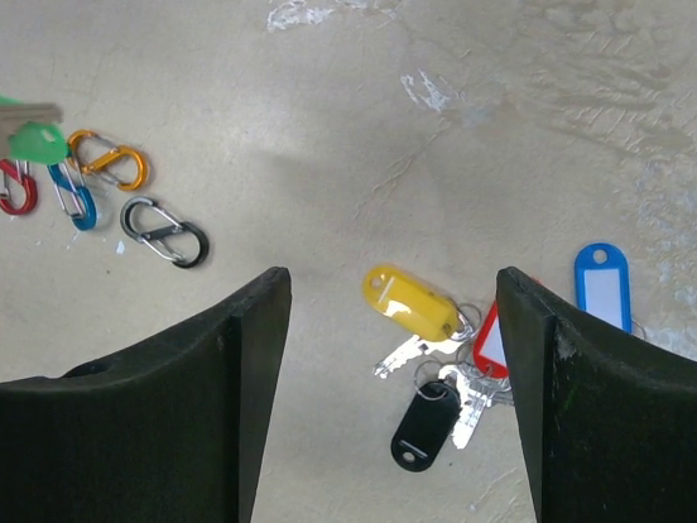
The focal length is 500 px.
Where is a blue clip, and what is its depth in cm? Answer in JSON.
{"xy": [86, 216], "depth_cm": 26.2}
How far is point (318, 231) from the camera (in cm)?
24.3
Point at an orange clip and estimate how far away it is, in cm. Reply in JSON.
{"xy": [97, 168], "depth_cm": 26.2}
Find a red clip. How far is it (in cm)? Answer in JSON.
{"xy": [10, 169], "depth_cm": 27.5}
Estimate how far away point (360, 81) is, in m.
0.23
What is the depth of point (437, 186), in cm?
23.0
